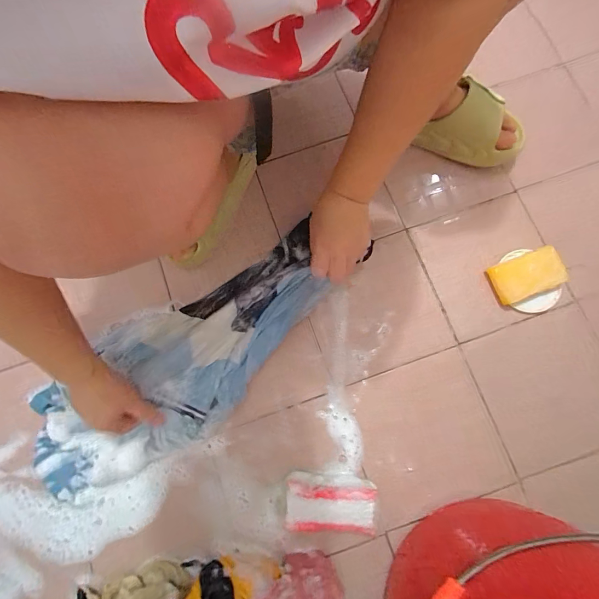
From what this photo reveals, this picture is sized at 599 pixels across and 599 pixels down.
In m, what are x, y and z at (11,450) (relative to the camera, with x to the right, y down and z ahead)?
(-0.427, 0.224, 0.467)

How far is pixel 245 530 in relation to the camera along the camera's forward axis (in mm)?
442

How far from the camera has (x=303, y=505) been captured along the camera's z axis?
1.372 ft

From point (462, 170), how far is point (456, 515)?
0.532 meters

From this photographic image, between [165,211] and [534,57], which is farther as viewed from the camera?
[534,57]

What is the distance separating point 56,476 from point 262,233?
0.473 meters

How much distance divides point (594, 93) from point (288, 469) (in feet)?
2.697

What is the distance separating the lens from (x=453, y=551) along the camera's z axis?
40.8 centimetres

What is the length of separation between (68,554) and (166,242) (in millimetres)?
500

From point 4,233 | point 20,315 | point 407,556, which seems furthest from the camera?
point 407,556

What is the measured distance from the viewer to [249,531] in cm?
44.2

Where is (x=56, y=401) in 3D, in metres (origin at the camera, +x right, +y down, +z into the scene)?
(-0.355, 0.148, 0.461)

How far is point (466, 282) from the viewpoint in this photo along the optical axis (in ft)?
1.663

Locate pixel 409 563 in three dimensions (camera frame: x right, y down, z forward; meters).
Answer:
(0.147, 0.351, 0.420)

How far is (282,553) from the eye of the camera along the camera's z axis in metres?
0.435

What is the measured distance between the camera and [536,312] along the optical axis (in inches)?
19.46

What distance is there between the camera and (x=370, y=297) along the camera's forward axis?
50.6cm

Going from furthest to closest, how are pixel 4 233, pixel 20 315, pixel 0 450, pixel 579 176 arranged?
pixel 579 176 → pixel 0 450 → pixel 20 315 → pixel 4 233

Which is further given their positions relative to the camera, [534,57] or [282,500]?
[534,57]

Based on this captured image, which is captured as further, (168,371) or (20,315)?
(168,371)

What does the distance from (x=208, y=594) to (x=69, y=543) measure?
22.8 cm

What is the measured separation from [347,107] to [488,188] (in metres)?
0.285

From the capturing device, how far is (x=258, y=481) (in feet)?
1.500
